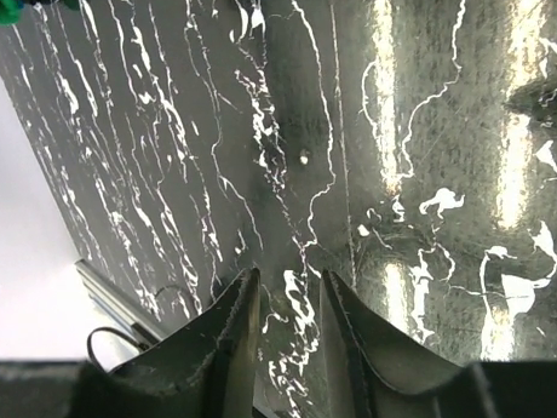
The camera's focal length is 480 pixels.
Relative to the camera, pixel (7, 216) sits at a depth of 73.2 centimetres.
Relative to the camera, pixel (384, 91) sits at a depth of 19.6 centimetres.
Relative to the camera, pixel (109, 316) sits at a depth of 79.9 centimetres.
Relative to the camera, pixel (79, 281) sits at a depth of 84.8 centimetres.
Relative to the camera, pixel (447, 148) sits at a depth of 18.6 centimetres.
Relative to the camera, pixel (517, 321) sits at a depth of 19.7 centimetres.
